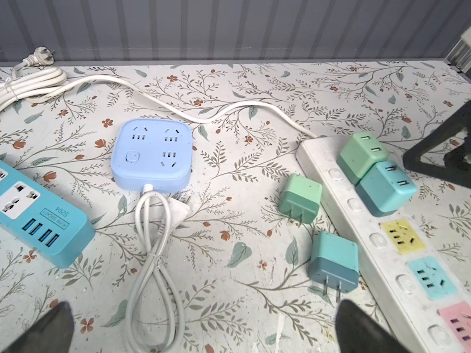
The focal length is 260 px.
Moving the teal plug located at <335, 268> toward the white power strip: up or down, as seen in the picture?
down
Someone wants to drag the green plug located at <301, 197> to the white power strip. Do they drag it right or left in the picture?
right
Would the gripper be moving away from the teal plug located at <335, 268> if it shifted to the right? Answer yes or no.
no
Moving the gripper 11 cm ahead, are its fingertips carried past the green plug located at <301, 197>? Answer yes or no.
no
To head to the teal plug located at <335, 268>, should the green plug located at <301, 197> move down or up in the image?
down
